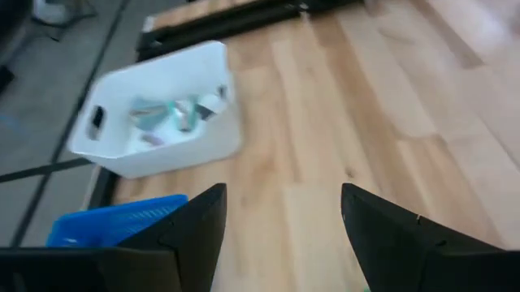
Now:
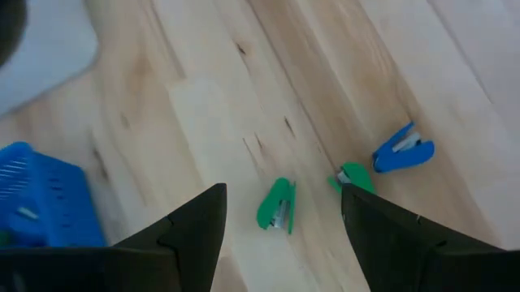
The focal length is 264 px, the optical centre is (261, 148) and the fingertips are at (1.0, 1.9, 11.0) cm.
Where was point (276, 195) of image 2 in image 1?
out of view
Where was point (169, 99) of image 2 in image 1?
[283, 195]
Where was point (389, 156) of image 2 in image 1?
out of view
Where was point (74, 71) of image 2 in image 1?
[220, 156]
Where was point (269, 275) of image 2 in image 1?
out of view
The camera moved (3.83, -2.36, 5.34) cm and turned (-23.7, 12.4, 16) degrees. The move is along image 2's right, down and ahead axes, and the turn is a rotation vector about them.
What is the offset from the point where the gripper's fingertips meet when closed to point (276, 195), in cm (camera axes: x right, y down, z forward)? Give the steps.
Same point in image 1: out of view, so can't triangulate
Estimated depth ≈ 18.8 cm
Right of the camera = (x - centre x) * depth / focal length = (276 - 261) * 18.8 / 264 = 1.1 cm
Down from the camera = (y - centre y) * depth / focal length = (195 - 148) * 18.8 / 264 = 3.3 cm
From the fingertips = (right, down, depth) - fingertips = (1.1, 3.3, 18.8) - (1.0, 1.9, 11.0) = (0.1, 1.4, 7.8) cm
Between the fingers? no
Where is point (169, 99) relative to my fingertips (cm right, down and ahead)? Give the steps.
Same point in image 1: (283, 195)
Lens distortion: small
Corrected for the turn = (283, 195) rotated by (23.7, -12.4, -16) degrees = (222, 85)
Shift in x = 222 - 169 = 53 px
Pixels from centre = 222 - 261 = -39 px
Depth = (focal length * move right - pixels from centre * move ahead) / shift = (264 * 3.83 - (-39) * 5.34) / 53 = (1011.12 - (-208.26)) / 53 = 1219.38 / 53 = 23.0 cm
Right of the camera = (x - centre x) * depth / focal length = (169 - 261) * 23.0 / 264 = -8.0 cm
Down from the camera = (y - centre y) * depth / focal length = (99 - 148) * 23.0 / 264 = -4.3 cm
From the fingertips = (right, down, depth) - fingertips = (-8.0, -4.3, 23.0) - (1.0, 1.9, 11.0) = (-9.0, -6.2, 12.0) cm
Between the fingers? no
